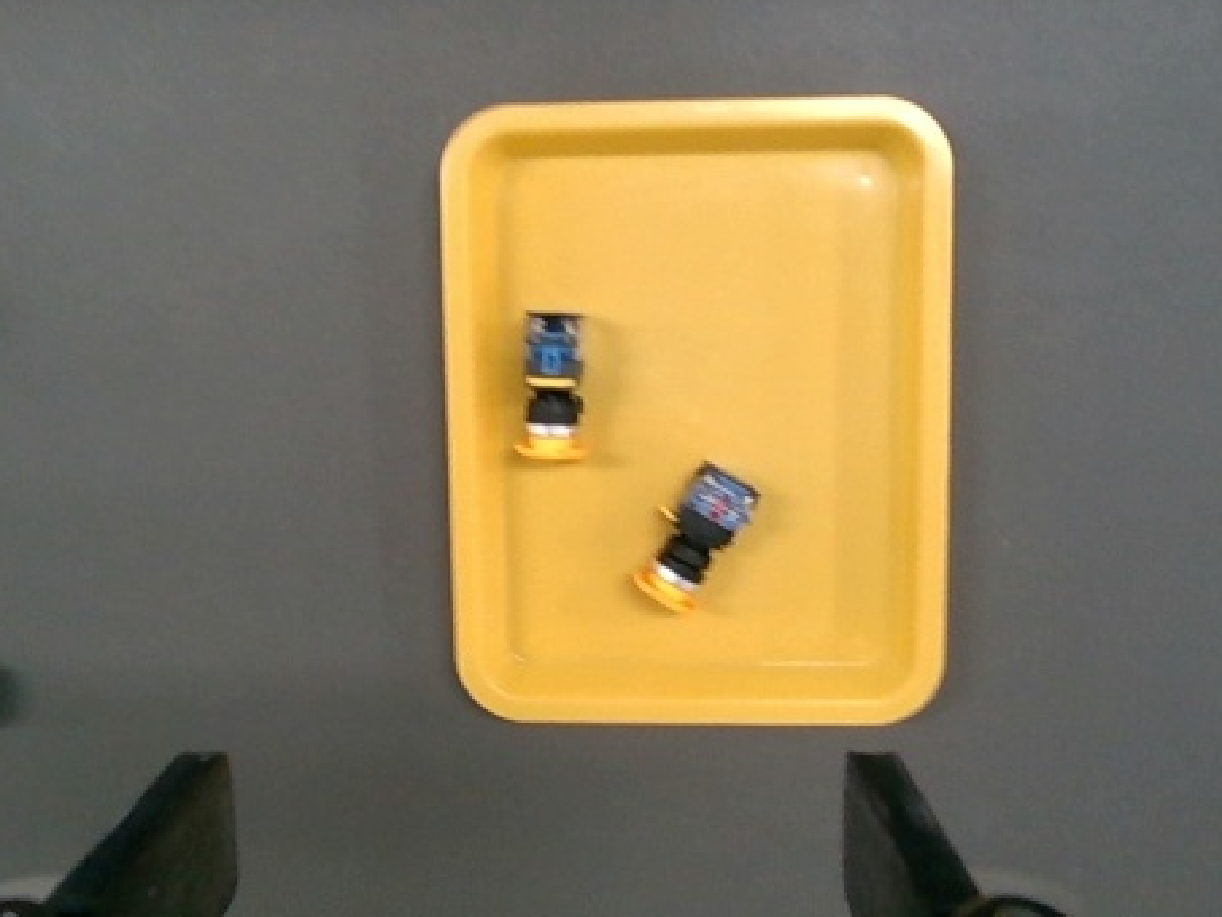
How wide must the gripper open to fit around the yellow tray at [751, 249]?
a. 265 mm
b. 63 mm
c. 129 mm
a. 265 mm
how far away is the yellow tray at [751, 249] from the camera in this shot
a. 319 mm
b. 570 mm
b. 570 mm
